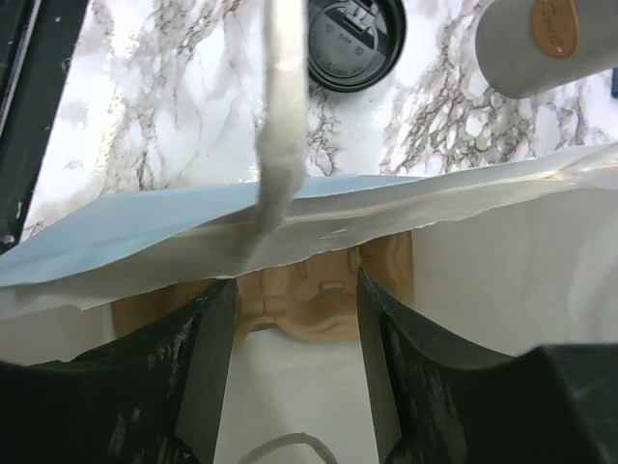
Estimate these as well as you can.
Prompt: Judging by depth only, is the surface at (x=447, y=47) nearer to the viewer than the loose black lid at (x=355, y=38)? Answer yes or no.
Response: no

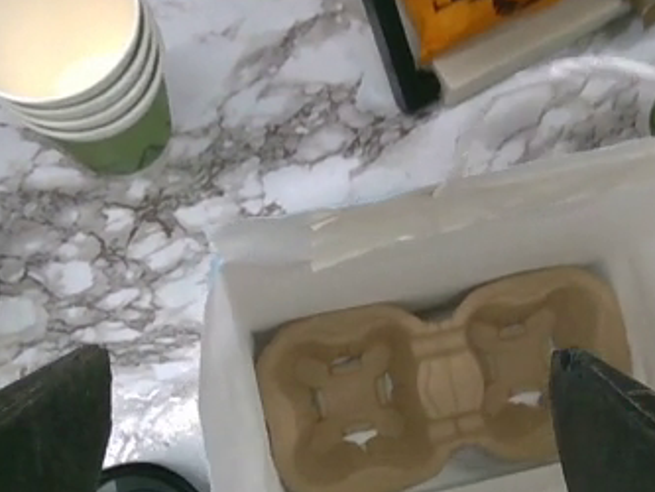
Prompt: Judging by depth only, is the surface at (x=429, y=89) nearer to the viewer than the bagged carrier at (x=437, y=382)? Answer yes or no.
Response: no

